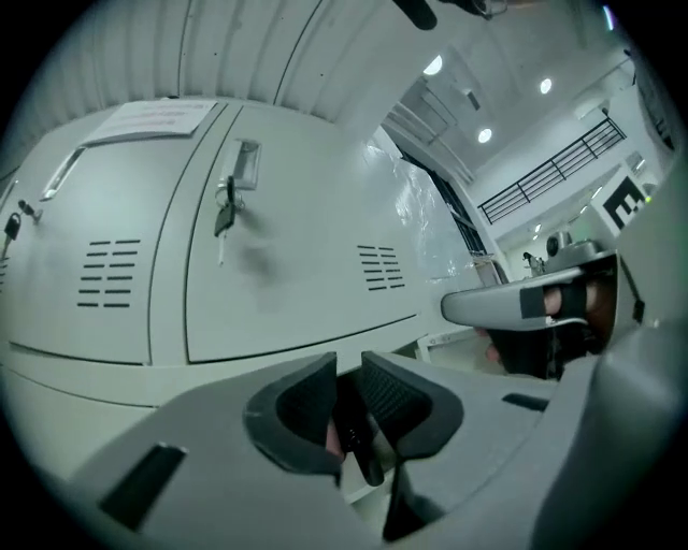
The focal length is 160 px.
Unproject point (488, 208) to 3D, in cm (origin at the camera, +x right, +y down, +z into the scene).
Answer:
(438.0, -198.8, 380.2)

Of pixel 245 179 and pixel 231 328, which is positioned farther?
pixel 245 179

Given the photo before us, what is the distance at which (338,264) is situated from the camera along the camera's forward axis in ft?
0.57

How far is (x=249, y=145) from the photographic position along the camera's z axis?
0.17m

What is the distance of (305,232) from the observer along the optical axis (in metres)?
0.17

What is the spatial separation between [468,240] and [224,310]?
4007 mm

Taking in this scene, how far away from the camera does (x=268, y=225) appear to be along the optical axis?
149 millimetres

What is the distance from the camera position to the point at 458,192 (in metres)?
4.05

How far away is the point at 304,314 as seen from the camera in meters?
0.14

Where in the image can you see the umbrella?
(361,445)

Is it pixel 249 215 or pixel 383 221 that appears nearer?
pixel 249 215

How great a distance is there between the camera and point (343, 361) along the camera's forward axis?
138 mm

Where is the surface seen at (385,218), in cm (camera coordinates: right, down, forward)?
(6.5, -8.9, 25.0)

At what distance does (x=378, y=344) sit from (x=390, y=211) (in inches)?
8.51

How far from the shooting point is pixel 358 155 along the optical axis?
294 mm

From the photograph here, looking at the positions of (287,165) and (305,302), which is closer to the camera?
(305,302)

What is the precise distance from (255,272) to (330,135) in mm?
324

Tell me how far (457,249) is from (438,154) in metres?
4.85
